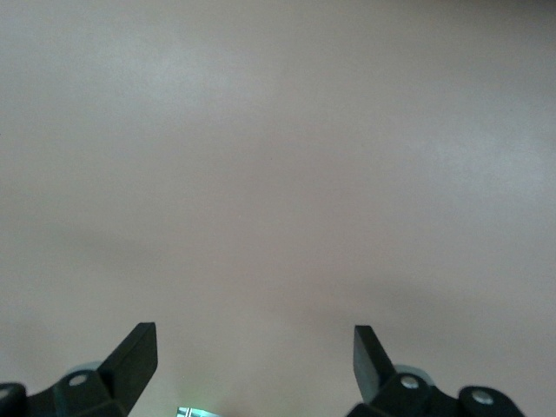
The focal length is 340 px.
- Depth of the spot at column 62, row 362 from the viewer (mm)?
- About 636 mm.
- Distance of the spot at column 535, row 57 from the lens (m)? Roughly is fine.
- Around 0.53 m.
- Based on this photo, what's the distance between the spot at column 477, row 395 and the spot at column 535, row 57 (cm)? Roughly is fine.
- It comes to 63 cm.
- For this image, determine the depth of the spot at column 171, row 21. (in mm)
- Estimated at 543 mm.
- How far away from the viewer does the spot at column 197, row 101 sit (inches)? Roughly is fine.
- It's 22 in away.
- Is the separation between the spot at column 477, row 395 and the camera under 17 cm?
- yes
